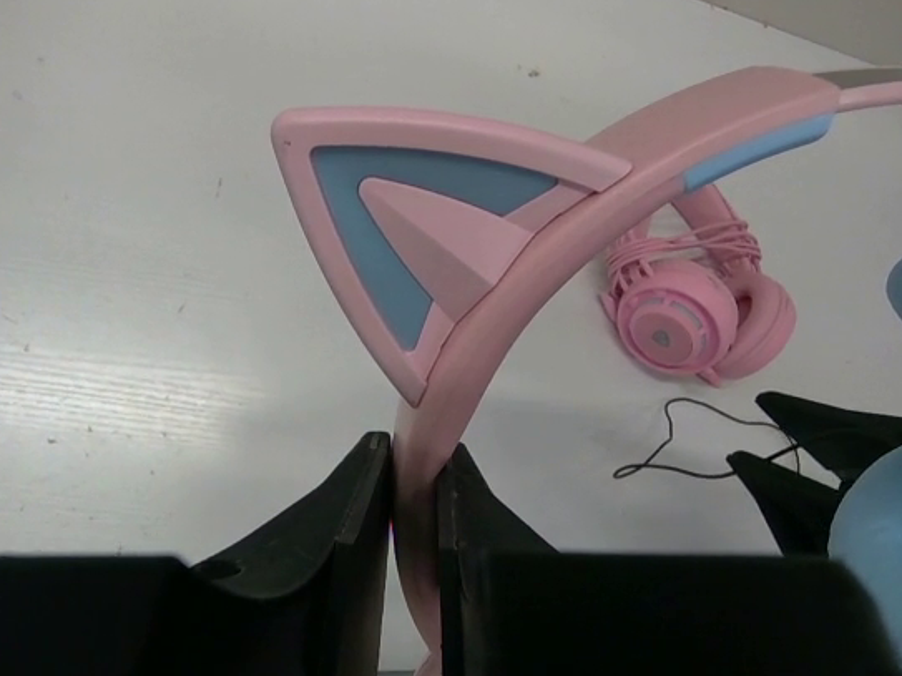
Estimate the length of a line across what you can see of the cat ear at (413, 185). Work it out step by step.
True size: about 3.7 cm
Endpoints: (329, 108), (505, 270)
Size in the image = sqrt((505 - 329)^2 + (270 - 108)^2) = 239 px
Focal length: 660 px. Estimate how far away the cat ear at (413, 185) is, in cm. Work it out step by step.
Depth = focal length * true size / size in the image = 660 * 3.7 / 239 = 10.2 cm
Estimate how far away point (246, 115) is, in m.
0.533
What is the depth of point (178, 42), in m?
0.521
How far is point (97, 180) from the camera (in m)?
0.491
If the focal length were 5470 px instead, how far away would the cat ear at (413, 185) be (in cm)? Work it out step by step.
Depth = focal length * true size / size in the image = 5470 * 3.7 / 239 = 84.7 cm
